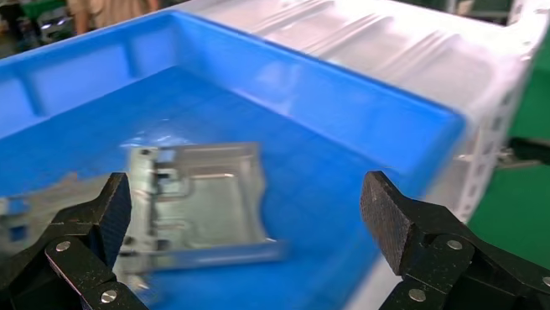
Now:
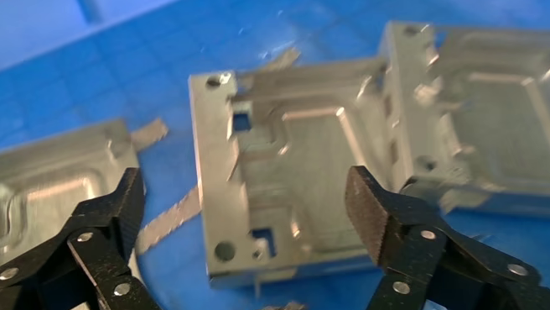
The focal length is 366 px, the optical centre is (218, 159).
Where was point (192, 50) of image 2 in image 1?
out of view
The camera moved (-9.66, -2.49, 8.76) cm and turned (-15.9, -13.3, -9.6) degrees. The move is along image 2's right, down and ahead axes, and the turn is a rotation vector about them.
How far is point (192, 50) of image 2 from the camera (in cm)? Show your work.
Match in image 1: out of view, so can't triangulate
Depth by eye ~ 28.1 cm
